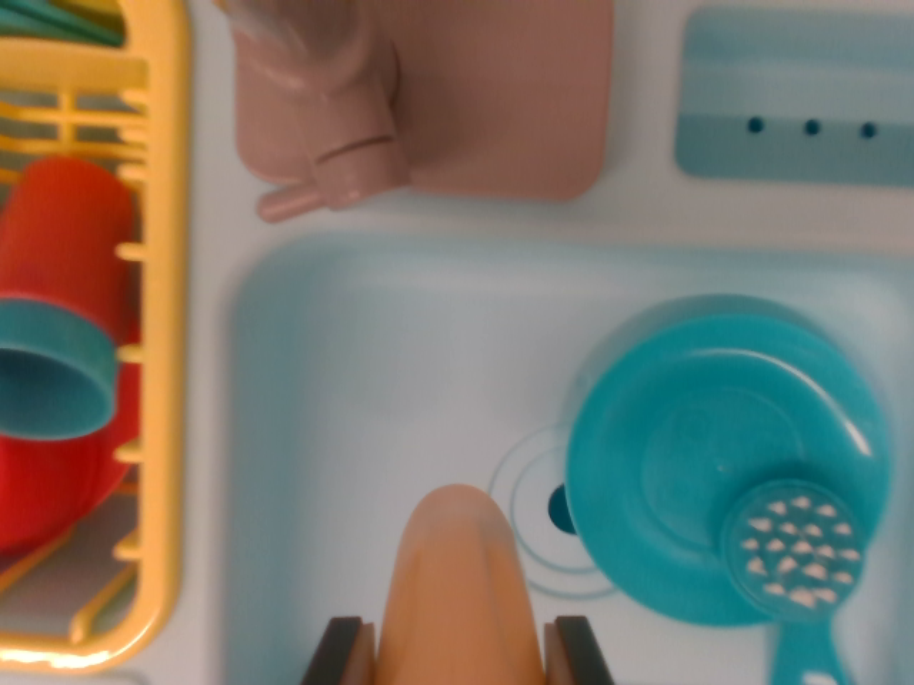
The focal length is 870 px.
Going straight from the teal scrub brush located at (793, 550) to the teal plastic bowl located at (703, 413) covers 4.7 cm.
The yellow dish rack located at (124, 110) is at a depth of 25.5 cm.
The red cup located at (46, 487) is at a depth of 24.7 cm.
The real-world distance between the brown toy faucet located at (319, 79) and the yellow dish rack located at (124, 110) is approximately 12.5 cm.
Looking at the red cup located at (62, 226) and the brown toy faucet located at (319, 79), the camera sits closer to the brown toy faucet.
